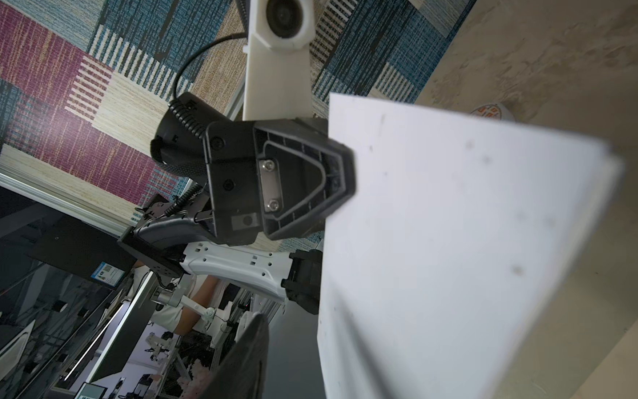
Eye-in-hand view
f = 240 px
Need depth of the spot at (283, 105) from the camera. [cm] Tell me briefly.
The camera sees the spot at (283, 105) at a depth of 15.7 cm.

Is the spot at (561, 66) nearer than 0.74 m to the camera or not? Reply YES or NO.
YES

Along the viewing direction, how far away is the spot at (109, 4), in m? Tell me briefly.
From the viewpoint of this photo, the spot at (109, 4) is 0.527 m away.

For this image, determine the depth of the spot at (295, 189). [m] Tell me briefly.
From the lens, the spot at (295, 189) is about 0.143 m away.

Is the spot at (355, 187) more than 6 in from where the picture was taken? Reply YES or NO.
NO

